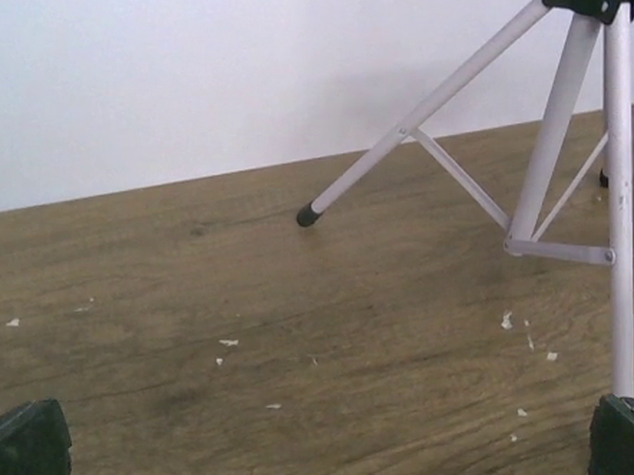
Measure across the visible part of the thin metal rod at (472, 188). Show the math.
True size ≈ 11.9 cm
Opposite edges: (416, 130), (507, 224)
Size in pixels = √((507 - 416)² + (224 - 130)²) = 131 px
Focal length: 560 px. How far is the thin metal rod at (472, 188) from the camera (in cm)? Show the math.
Distance from the camera = focal length × true size / size in pixels = 560 × 11.9 / 131 = 50.9 cm
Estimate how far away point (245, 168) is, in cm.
64.7
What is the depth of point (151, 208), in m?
0.591
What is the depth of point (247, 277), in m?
0.516
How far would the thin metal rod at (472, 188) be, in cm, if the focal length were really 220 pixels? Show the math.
Distance from the camera = focal length × true size / size in pixels = 220 × 11.9 / 131 = 20.0 cm
